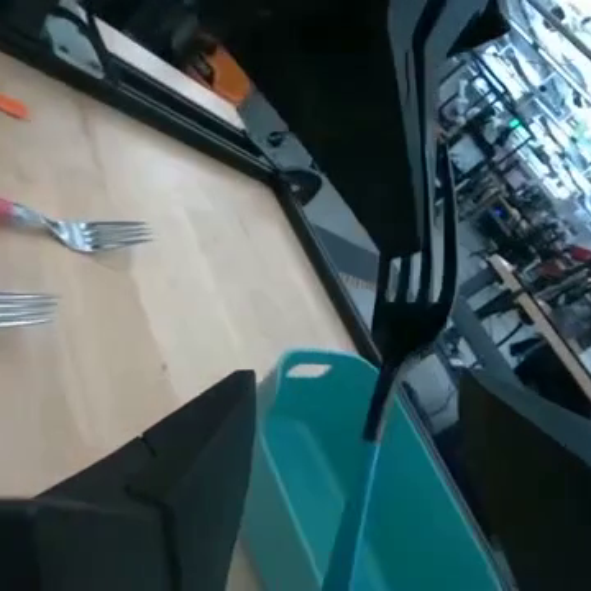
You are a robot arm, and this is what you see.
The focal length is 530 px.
What is the two-direction offset between the gripper axis and the teal bin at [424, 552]? A rough figure will do. Say it as you would aloud.
Answer: right: seventy-four millimetres, down: two hundred fifty-three millimetres
